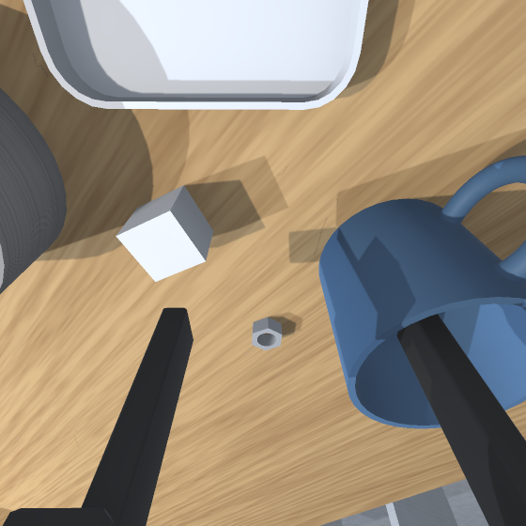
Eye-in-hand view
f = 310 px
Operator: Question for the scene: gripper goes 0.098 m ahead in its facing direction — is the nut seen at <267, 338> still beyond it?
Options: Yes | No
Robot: No
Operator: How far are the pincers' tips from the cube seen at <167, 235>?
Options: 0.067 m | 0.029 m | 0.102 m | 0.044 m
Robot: 0.067 m
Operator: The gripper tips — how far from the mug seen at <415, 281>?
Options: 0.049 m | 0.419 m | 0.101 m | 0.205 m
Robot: 0.049 m
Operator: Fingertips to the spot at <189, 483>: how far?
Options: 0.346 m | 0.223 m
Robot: 0.346 m
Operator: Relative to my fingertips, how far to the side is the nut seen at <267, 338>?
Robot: 0.011 m left
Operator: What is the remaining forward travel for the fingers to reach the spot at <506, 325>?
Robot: 0.008 m
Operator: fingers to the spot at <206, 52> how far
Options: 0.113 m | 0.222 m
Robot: 0.113 m
